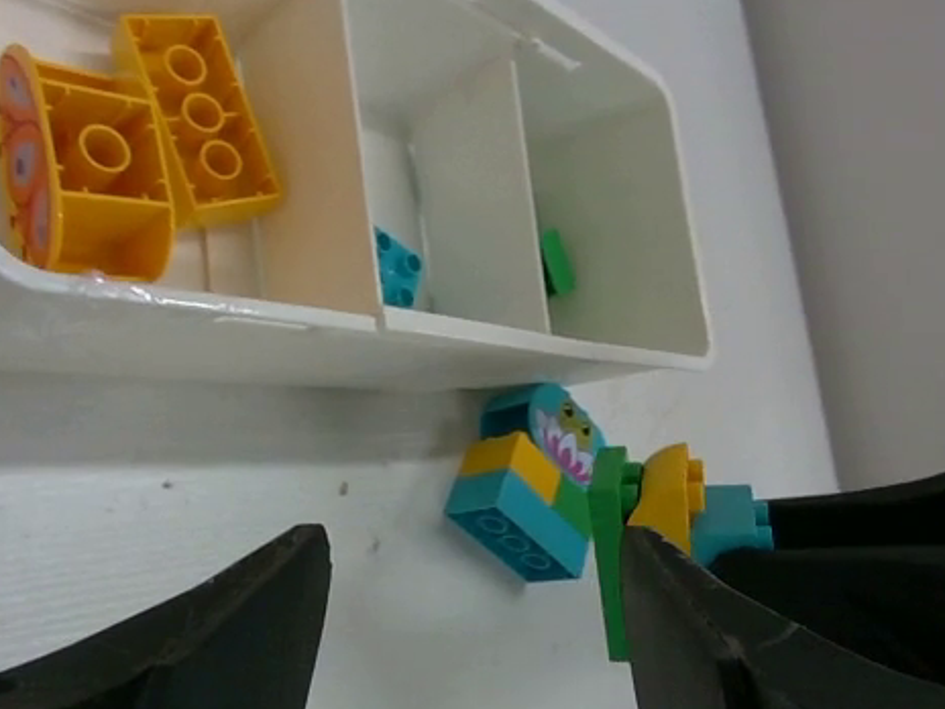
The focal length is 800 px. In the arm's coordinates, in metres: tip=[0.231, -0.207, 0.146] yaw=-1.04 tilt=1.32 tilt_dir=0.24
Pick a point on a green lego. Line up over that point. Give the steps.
Green lego: pixel (618, 475)
Where the gripper would land: (141, 605)
Offset right in the image ≈ 0.085 m
Offset up in the image ≈ 0.036 m
Image right, in the arm's axes = (cos(yaw), sin(yaw)) = (cos(-1.04), sin(-1.04)) = (0.506, -0.862)
Image up, in the arm's axes = (-sin(yaw), cos(yaw)) = (0.862, 0.506)
Move = offset right × image right + offset up × image up = 0.085 × (0.506, -0.862) + 0.036 × (0.862, 0.506) = (0.074, -0.055) m
Target = tip + move = (0.231, -0.207) + (0.074, -0.055) = (0.305, -0.262) m
Length of the move = √(0.074² + (-0.055)²) = 0.092 m
Lined up to begin with (within 0.02 m)? 0.092 ≥ 0.02, so no
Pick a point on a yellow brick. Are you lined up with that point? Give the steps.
Yellow brick: pixel (514, 453)
Where the gripper would land: (141, 605)
Offset right in the image ≈ 0.134 m
Offset up in the image ≈ 0.072 m
Image right, in the arm's axes = (cos(yaw), sin(yaw)) = (cos(-1.04), sin(-1.04)) = (0.506, -0.862)
Image up, in the arm's axes = (-sin(yaw), cos(yaw)) = (0.862, 0.506)
Move = offset right × image right + offset up × image up = 0.134 × (0.506, -0.862) + 0.072 × (0.862, 0.506) = (0.130, -0.079) m
Target = tip + move = (0.231, -0.207) + (0.130, -0.079) = (0.361, -0.286) m
Length of the move = √(0.130² + (-0.079)²) = 0.152 m
Lined up (within 0.02 m)? 0.152 ≥ 0.02, so no
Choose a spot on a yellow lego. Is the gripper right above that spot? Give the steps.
Yellow lego: pixel (178, 58)
Where the gripper would land: (141, 605)
Offset right in the image ≈ -0.025 m (measured parallel to the ground, though from here the point appears right of the landing spot)
Offset up in the image ≈ 0.171 m
Image right, in the arm's axes = (cos(yaw), sin(yaw)) = (cos(-1.04), sin(-1.04)) = (0.506, -0.862)
Image up, in the arm's axes = (-sin(yaw), cos(yaw)) = (0.862, 0.506)
Move = offset right × image right + offset up × image up = -0.025 × (0.506, -0.862) + 0.171 × (0.862, 0.506) = (0.135, 0.108) m
Target = tip + move = (0.231, -0.207) + (0.135, 0.108) = (0.366, -0.099) m
Length of the move = √(0.135² + 0.108²) = 0.173 m
Lined up (within 0.02 m)? 0.173 ≥ 0.02, so no
